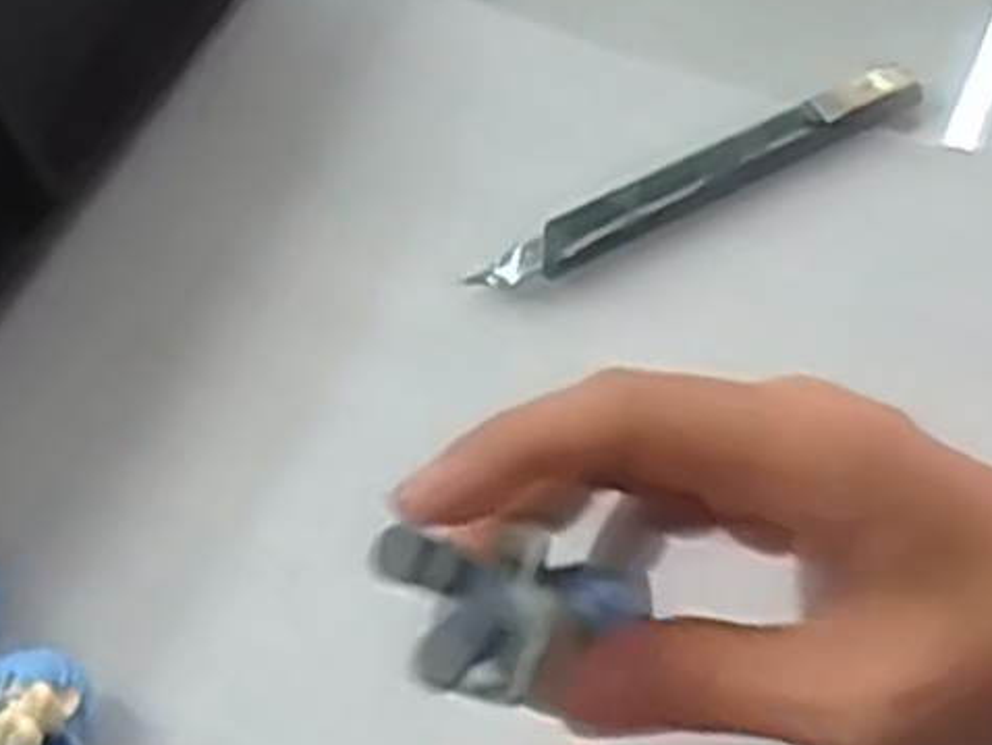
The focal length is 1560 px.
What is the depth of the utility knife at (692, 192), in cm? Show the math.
Edges: (470, 286), (912, 79)
Actual span parallel to the image plane ≈ 13.6 cm
Apparent span = √((912 - 470)² + (286 - 79)²) = 488 px
Depth = focal length · actual span / apparent span = 1560 · 13.6 / 488 = 43.5 cm
